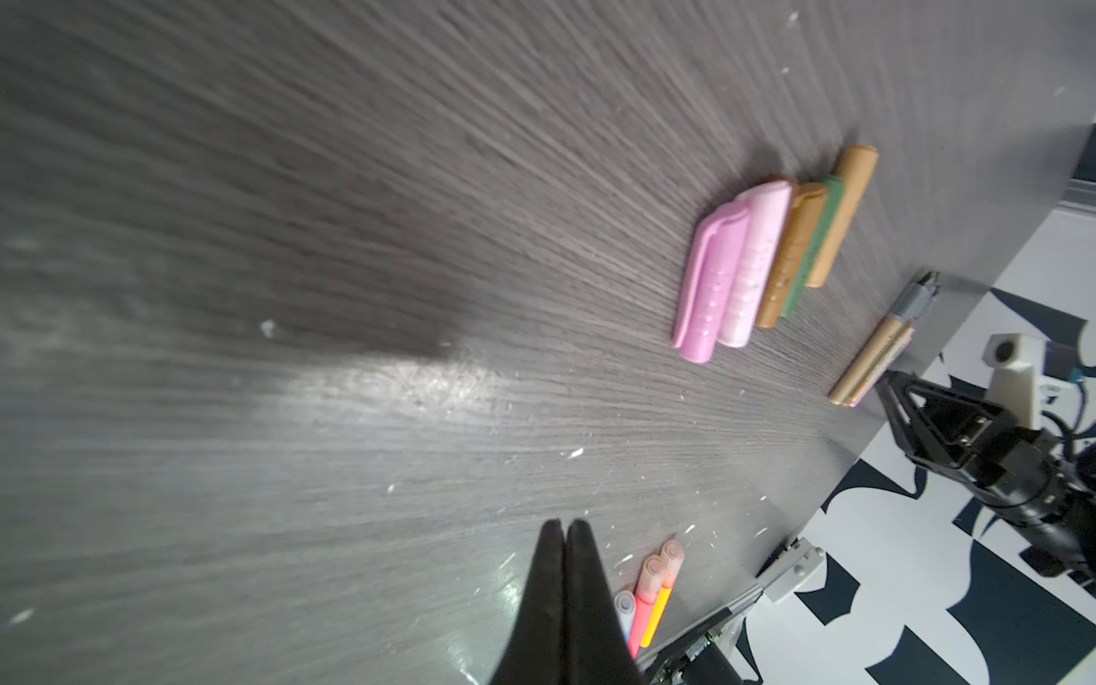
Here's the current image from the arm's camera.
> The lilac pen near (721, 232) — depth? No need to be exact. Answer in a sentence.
The camera sees the lilac pen near (721, 232) at a depth of 128 mm.
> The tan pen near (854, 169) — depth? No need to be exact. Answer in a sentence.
The camera sees the tan pen near (854, 169) at a depth of 157 mm.
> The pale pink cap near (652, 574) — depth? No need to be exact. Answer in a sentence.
The camera sees the pale pink cap near (652, 574) at a depth of 271 mm.
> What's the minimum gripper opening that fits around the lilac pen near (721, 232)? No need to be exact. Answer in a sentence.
The real width of the lilac pen near (721, 232) is roughly 17 mm.
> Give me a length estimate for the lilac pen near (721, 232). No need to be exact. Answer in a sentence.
Physically, the lilac pen near (721, 232) is about 56 mm in length.
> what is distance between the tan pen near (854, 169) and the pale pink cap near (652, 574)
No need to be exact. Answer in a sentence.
The tan pen near (854, 169) and the pale pink cap near (652, 574) are 257 mm apart.
